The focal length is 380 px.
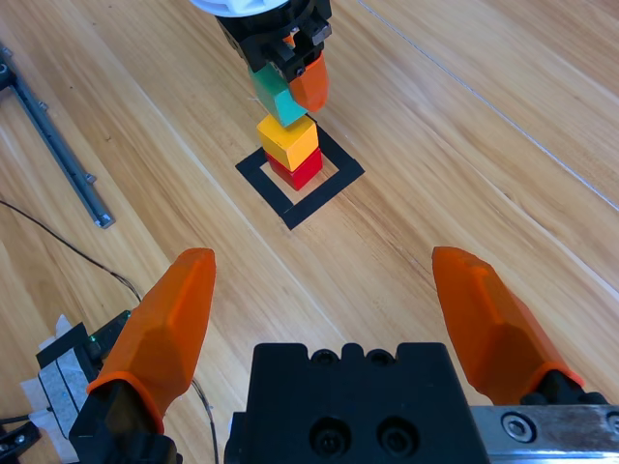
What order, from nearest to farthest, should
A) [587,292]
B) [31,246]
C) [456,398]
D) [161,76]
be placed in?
1. [456,398]
2. [587,292]
3. [31,246]
4. [161,76]

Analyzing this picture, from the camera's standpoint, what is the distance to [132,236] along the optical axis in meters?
0.413

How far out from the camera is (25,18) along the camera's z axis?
0.529 meters

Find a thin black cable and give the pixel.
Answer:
(81, 254)

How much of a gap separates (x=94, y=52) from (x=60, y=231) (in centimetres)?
25.1

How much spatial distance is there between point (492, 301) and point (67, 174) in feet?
1.531

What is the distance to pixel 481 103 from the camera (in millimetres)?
414

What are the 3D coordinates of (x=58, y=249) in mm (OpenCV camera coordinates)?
(-279, 11, 418)

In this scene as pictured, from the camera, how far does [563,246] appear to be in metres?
0.360

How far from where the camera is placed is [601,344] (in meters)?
0.332

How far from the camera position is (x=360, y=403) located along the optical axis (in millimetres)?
73

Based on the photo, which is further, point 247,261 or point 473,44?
point 473,44

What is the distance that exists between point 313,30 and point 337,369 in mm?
220

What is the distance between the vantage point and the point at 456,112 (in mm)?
415

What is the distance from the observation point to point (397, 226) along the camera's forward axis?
1.261 feet

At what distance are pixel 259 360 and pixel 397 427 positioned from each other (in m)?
0.031

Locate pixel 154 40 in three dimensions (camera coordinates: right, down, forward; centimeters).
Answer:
(-20.4, -26.3, 49.3)

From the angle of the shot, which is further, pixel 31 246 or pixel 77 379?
pixel 31 246

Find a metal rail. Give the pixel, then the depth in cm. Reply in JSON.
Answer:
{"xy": [57, 145], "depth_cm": 44.2}
